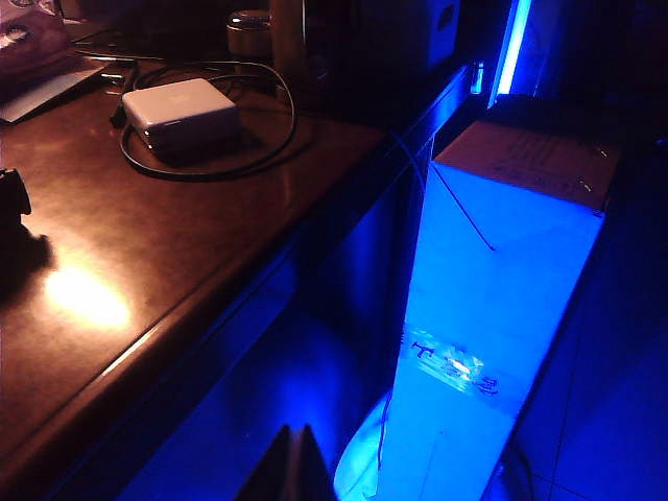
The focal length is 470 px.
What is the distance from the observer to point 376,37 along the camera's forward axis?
0.53 m

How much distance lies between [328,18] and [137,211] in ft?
0.82

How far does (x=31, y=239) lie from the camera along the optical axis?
1.002 ft

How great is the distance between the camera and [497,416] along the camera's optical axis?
424 mm

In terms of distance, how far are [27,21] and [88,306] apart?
406 millimetres

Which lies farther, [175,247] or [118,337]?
[175,247]

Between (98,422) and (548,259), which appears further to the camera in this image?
(548,259)

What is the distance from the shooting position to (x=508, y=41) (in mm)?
630

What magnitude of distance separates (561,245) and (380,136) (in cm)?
19.2

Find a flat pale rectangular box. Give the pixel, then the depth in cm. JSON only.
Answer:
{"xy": [180, 111], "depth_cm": 39.8}

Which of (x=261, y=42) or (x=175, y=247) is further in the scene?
(x=261, y=42)

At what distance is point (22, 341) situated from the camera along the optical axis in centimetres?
23.8

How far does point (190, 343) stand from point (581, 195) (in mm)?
252

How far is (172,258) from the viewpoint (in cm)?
29.3

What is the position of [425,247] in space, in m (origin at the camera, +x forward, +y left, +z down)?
(0.372, -0.067, -0.001)

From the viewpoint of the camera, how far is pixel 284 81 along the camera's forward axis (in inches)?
18.28

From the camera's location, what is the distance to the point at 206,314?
26.3 cm

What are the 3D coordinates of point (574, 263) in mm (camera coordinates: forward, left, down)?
(314, -154, 10)
